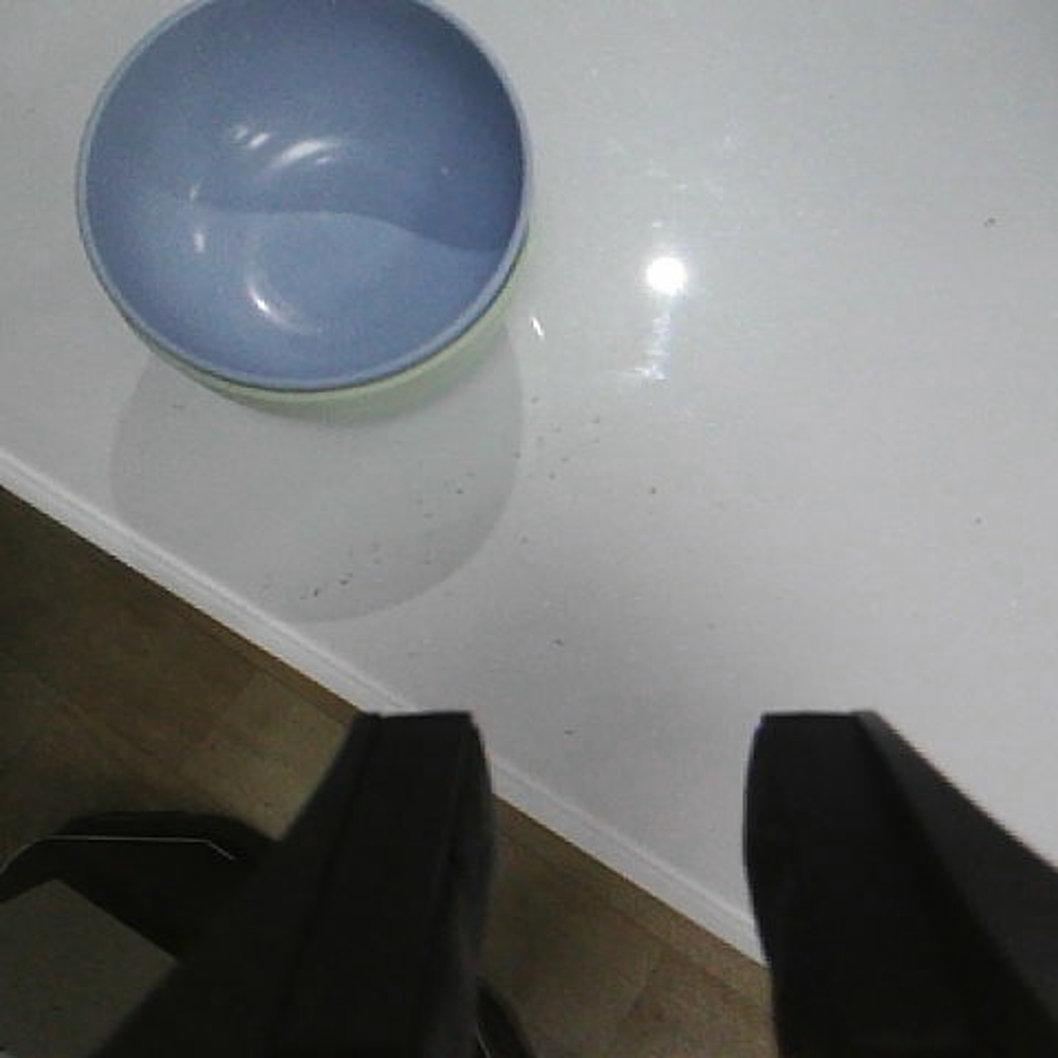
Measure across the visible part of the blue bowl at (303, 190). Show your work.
Actual span ~ 13.0 cm
Opposite edges: (78, 199), (523, 199)
Apparent span = 523 - 78 = 445 px
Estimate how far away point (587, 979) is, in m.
1.026
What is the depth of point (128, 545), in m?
0.361
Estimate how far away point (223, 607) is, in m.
0.353
